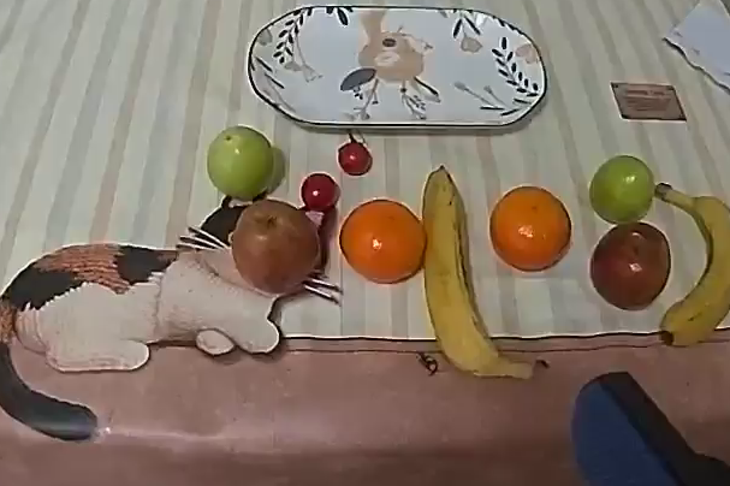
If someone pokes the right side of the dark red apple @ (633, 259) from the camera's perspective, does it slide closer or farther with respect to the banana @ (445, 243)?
closer
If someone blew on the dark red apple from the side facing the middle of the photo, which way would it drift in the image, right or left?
right
